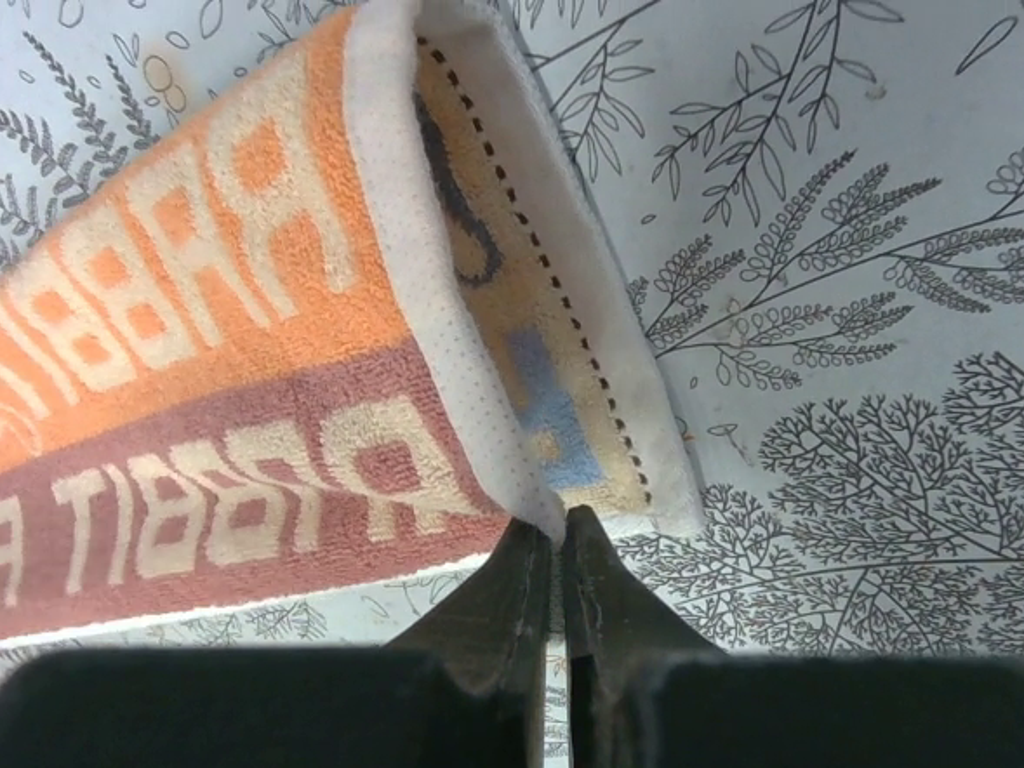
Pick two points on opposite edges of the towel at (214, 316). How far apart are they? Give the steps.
Real size ≈ 12.5 cm
Opposite edges: (181, 128), (265, 600)
Size in pixels = √((265 − 181)² + (600 − 128)²) = 479 px
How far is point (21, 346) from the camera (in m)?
0.220
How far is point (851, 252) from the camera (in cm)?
13.0
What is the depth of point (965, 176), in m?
0.117
